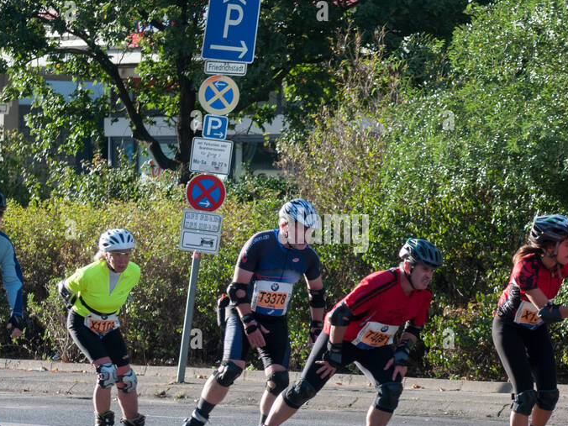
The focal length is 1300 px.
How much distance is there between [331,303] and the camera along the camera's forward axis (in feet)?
54.7

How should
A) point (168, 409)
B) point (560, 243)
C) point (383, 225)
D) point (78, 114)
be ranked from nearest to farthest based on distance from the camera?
point (560, 243) < point (168, 409) < point (383, 225) < point (78, 114)

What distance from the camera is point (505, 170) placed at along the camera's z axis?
1475 cm

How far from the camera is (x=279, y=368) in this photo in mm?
9123

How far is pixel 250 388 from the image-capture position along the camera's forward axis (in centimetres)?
1525

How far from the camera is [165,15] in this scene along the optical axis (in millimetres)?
23737

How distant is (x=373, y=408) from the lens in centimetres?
859

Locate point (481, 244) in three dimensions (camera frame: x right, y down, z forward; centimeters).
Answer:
(242, 38, 1589)

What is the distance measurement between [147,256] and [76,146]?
10760 millimetres

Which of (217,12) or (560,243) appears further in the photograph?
(217,12)

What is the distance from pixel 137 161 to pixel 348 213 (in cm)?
1300

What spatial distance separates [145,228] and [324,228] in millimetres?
2838

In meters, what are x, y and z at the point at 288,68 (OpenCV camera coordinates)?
(0.09, -2.72, 24.73)

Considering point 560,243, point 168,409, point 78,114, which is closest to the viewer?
point 560,243

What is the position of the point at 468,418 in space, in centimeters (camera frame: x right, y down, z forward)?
(191, 213, 1334)

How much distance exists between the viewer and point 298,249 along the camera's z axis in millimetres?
9194

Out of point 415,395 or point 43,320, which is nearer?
point 415,395

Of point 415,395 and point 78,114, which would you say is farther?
point 78,114

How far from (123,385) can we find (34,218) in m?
10.3

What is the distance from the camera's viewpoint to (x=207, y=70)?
14875 millimetres

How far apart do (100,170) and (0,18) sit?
3.53m

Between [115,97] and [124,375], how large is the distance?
62.3 feet

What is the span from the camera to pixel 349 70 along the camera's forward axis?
1903cm
